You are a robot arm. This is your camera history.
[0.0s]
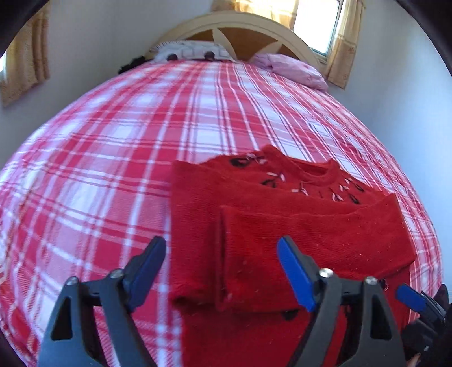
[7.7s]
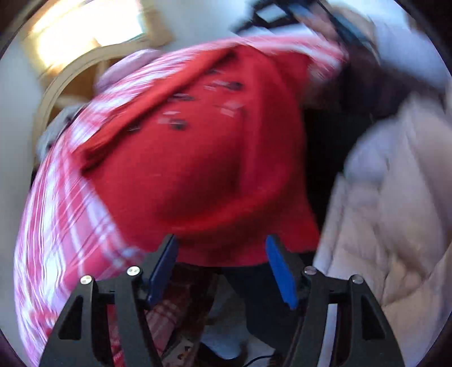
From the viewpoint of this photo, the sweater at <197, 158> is 15.9 cm away.
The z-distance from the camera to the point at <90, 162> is 21.0 cm.
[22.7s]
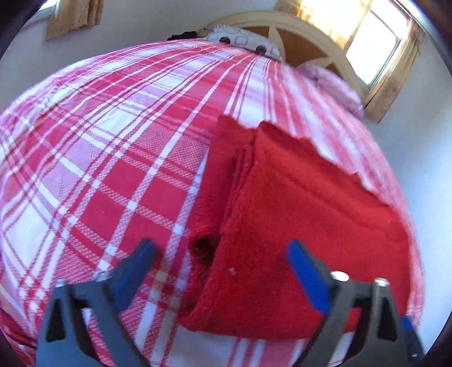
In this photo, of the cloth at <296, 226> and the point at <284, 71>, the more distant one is the point at <284, 71>.
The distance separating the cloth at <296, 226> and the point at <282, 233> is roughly 2.0 cm.
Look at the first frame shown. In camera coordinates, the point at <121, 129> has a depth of 27.7 cm.
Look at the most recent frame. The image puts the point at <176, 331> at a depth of 7.6 cm.
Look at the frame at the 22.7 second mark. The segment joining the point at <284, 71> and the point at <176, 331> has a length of 107.5 cm.
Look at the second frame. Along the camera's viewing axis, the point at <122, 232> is 13.3 cm out.
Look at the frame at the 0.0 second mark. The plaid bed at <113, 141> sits 25.1 cm from the camera.
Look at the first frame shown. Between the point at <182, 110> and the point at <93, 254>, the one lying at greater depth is the point at <182, 110>.
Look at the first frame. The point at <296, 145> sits 33.1 cm from the camera.
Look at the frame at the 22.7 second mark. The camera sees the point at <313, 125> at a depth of 35.2 cm.
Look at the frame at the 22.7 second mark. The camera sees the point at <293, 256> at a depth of 9.9 cm.
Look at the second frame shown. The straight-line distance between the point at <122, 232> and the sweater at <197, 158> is 9.8 cm.
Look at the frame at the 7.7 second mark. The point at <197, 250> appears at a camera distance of 15.1 cm.
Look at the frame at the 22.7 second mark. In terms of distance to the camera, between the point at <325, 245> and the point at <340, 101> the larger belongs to the point at <340, 101>.
